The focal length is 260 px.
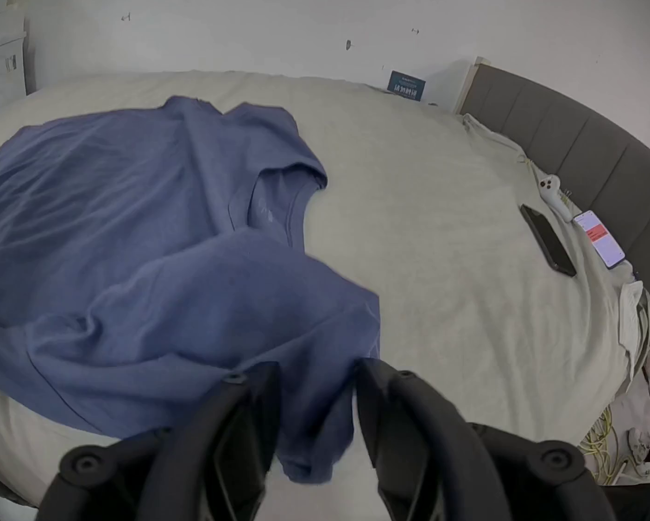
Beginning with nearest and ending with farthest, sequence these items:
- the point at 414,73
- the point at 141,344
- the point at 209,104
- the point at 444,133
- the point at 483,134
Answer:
the point at 141,344 → the point at 209,104 → the point at 444,133 → the point at 483,134 → the point at 414,73

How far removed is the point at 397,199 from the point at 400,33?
1.041 meters

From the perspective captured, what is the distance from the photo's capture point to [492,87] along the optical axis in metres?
0.778

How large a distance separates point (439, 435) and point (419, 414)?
0.014m

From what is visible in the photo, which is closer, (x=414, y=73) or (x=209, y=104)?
(x=209, y=104)

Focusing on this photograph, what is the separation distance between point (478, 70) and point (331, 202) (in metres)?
1.189

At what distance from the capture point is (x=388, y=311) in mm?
195

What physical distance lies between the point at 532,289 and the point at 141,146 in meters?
0.520

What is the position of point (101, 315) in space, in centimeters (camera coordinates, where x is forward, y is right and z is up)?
(16.7, -18.8, -4.9)

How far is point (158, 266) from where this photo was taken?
190 mm

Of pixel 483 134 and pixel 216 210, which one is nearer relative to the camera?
pixel 216 210

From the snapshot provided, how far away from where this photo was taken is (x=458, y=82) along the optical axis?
980 millimetres

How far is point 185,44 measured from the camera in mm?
722

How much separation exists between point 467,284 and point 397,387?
0.175 metres

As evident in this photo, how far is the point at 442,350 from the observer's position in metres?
0.179

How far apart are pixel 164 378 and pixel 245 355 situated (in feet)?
0.208

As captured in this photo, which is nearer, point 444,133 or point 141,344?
point 141,344

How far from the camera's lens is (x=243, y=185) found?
0.792ft

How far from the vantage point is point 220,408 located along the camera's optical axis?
0.085 metres

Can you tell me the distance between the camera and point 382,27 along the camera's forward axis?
791 millimetres

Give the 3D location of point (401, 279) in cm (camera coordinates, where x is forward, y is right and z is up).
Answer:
(22.2, 6.6, -1.7)

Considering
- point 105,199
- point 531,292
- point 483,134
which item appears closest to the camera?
point 105,199

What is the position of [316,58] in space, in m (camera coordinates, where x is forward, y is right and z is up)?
(0.871, -0.036, 0.824)
